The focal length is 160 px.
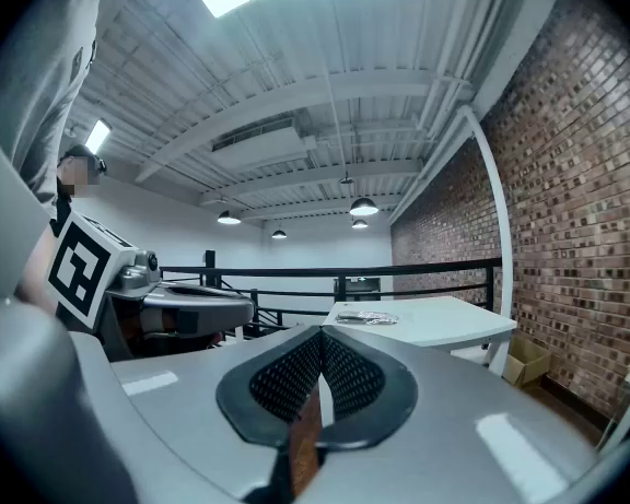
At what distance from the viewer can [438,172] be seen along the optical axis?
2.087 meters

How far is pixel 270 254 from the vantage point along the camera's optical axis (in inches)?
250.89

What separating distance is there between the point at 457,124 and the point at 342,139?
65.22 inches

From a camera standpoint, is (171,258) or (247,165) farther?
(171,258)

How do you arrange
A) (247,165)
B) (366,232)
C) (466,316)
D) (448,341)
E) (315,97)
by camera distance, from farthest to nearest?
(366,232)
(247,165)
(315,97)
(466,316)
(448,341)

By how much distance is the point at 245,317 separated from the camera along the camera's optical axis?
14.5 cm

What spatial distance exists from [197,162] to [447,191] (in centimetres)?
443.5

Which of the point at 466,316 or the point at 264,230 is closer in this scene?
the point at 466,316

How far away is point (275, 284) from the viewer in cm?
605.5

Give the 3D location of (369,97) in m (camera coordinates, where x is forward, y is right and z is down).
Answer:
(1.497, 0.653, -1.901)

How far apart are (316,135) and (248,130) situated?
96.0 centimetres

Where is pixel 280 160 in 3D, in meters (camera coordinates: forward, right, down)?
(2.382, -0.559, -1.456)

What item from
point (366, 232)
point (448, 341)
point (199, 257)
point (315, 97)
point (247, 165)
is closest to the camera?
point (448, 341)

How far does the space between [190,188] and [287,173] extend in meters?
2.698

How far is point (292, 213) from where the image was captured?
5.319 m

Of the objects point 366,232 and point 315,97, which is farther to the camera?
point 366,232

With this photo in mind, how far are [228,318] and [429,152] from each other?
3665mm

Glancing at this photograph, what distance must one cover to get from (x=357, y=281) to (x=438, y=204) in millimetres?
4776

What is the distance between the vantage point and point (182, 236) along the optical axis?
357.8cm

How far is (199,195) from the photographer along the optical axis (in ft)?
12.983

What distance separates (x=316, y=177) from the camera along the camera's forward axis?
3.177 metres

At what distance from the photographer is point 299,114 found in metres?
1.796

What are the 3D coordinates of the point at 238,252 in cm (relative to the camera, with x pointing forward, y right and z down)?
(571.2, -275.8, 1.5)
